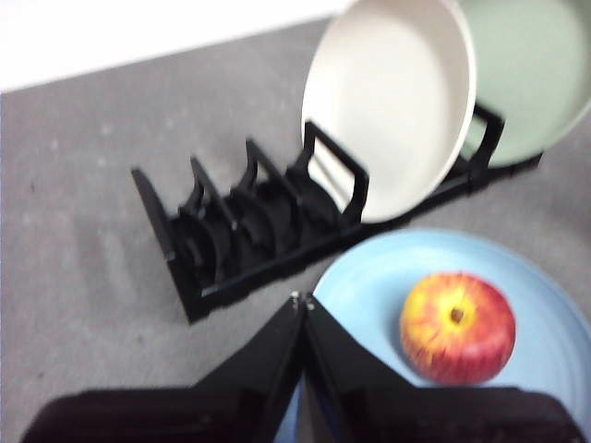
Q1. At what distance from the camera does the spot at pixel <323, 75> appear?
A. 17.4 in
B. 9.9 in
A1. A

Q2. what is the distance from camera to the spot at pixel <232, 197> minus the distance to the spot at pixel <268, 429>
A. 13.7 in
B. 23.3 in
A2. A

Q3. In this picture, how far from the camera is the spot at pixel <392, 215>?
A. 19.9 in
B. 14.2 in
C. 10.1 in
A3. B

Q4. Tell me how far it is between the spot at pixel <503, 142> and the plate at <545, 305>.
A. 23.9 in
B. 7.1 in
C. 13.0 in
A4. B

